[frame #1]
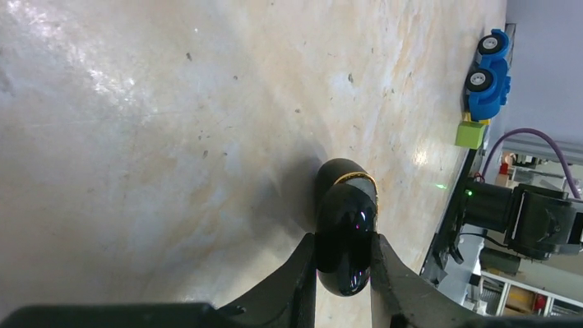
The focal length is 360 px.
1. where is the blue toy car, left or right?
right
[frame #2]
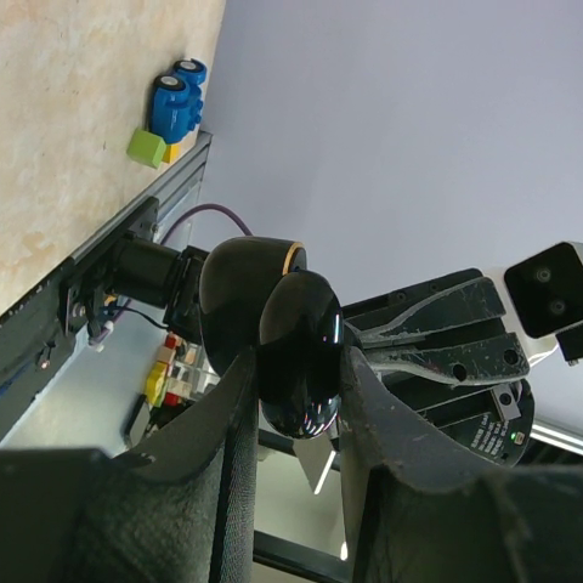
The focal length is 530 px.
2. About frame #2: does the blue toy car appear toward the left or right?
left
